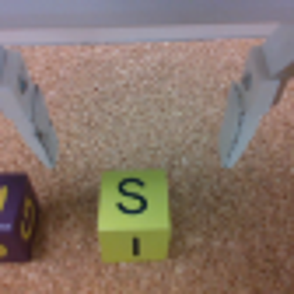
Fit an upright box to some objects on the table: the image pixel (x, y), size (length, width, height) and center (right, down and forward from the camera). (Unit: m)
1. yellow-green letter cube: [134, 218], [0.035, 0.034, 0.035], [-0.006, 0.038, 0.193] m

